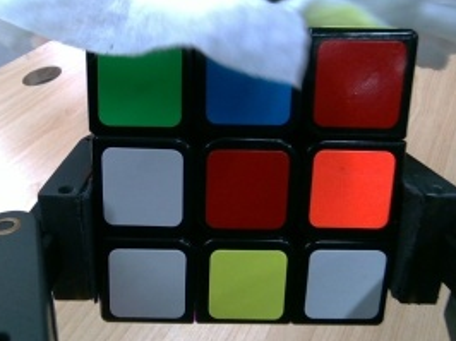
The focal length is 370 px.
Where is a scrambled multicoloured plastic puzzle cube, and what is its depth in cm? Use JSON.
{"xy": [249, 165], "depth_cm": 7.6}
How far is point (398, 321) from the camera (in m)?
0.188
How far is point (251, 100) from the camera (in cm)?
7.3
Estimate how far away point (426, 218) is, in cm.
7.2
